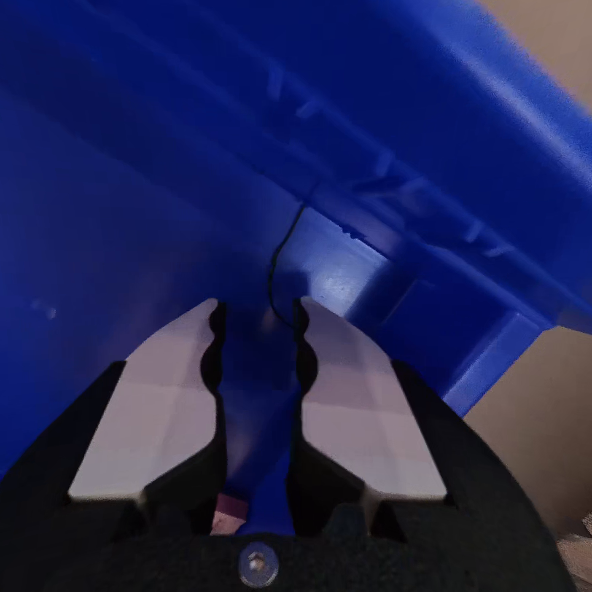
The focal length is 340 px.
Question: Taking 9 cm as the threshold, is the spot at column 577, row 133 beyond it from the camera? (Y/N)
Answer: N

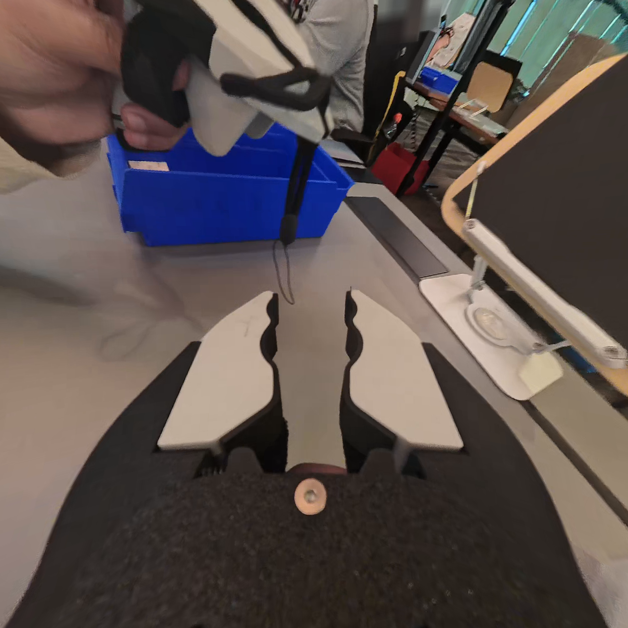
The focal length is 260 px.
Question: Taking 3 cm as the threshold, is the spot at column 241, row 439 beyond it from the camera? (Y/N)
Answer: Y

